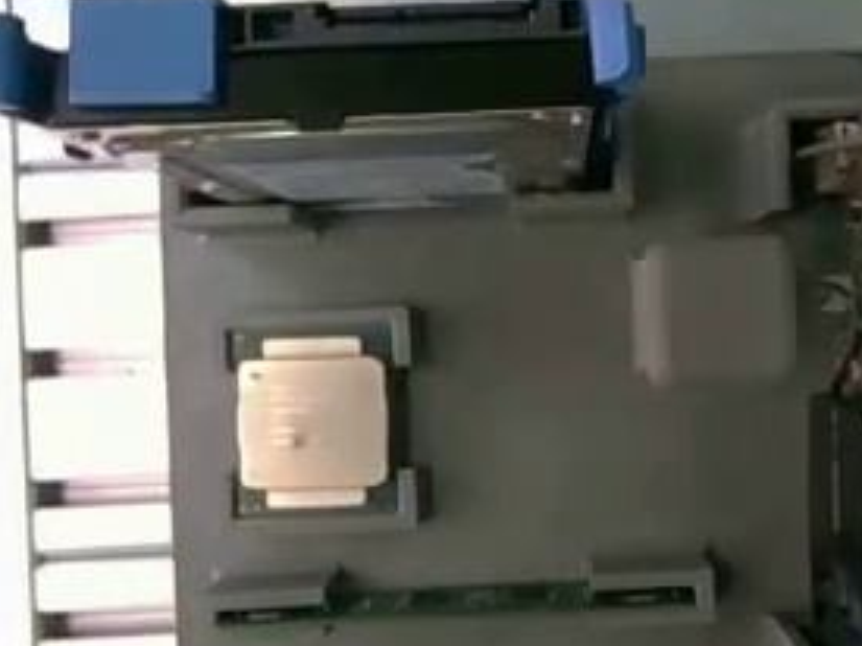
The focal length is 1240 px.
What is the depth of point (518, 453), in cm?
37.0
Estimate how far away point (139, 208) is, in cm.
37.6
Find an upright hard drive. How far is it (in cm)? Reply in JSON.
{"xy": [362, 105], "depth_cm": 22.5}
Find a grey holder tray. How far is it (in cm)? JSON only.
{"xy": [499, 446], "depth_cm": 36.9}
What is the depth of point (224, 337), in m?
0.36
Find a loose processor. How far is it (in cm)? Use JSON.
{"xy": [318, 428], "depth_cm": 35.6}
